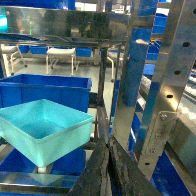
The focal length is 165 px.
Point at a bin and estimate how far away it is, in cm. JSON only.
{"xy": [40, 126], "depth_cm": 73.5}
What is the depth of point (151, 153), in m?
0.394
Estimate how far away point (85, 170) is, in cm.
6.7
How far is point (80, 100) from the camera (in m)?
0.816
